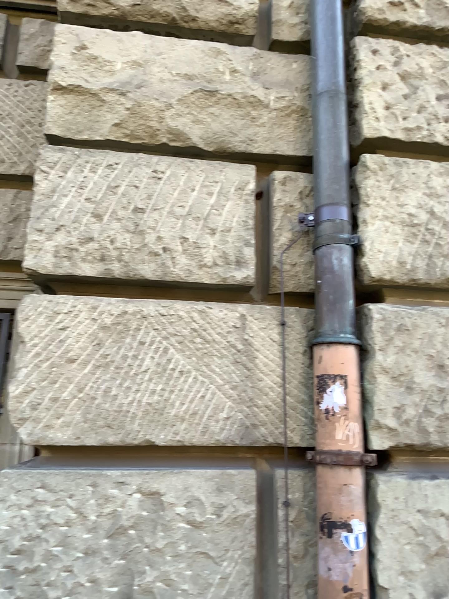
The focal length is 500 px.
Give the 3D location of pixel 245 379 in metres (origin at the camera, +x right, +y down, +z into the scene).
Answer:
(0.07, 0.27, 1.54)

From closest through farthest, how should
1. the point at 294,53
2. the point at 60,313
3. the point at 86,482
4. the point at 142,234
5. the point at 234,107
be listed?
the point at 86,482
the point at 60,313
the point at 142,234
the point at 234,107
the point at 294,53

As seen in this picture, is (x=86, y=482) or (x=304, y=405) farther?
(x=304, y=405)

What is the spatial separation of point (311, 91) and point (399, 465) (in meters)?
1.32

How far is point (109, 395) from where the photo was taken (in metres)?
1.46

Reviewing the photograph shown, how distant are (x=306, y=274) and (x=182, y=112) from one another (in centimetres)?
72

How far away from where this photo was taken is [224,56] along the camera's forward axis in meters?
1.85

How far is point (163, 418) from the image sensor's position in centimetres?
148

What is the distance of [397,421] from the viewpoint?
145 cm

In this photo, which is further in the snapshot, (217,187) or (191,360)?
(217,187)

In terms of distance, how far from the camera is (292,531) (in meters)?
1.46

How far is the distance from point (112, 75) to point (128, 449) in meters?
1.27

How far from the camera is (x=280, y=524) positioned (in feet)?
4.84

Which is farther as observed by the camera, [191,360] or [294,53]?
[294,53]

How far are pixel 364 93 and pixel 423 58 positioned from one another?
31 centimetres

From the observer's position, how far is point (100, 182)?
161cm

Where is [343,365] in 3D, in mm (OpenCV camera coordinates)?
(360, 216, 1485)

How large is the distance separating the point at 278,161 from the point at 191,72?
45cm

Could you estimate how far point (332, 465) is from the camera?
139 cm

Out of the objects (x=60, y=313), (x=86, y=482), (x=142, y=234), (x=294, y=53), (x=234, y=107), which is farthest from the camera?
(x=294, y=53)

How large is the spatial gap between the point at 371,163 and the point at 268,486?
109 cm

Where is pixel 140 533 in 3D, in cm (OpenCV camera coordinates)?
(-23, 67, 138)

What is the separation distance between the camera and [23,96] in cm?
207
